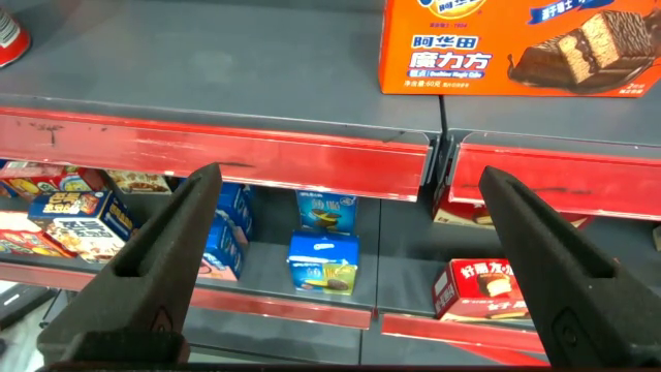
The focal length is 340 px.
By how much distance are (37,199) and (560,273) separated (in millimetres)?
639

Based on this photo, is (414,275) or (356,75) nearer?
(356,75)

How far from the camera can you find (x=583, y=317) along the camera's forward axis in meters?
0.072

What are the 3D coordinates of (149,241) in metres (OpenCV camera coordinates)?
(-0.046, 0.015, 0.086)

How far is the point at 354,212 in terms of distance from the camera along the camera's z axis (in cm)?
56.5

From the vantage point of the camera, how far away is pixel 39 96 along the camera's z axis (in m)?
0.238

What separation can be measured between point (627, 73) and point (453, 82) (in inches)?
4.30

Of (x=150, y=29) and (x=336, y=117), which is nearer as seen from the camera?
(x=336, y=117)

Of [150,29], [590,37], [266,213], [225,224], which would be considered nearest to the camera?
[590,37]

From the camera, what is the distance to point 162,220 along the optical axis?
9.2 centimetres

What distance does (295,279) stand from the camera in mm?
531

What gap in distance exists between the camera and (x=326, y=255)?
475 mm

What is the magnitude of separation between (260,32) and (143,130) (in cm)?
12.6

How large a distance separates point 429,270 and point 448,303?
9.4 cm

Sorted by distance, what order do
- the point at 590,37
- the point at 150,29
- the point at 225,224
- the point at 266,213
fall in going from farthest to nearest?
the point at 266,213 → the point at 225,224 → the point at 150,29 → the point at 590,37

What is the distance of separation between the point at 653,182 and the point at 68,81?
408 mm

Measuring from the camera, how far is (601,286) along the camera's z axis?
0.073 meters

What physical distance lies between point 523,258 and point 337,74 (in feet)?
0.630

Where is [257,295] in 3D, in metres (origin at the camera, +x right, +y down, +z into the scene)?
(-0.120, 0.188, 0.572)

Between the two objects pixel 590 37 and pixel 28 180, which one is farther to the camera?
pixel 28 180

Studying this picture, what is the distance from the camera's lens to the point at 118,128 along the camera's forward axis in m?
0.234

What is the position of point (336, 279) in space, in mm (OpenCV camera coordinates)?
(12, 145, 513)

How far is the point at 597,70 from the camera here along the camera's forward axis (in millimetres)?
215
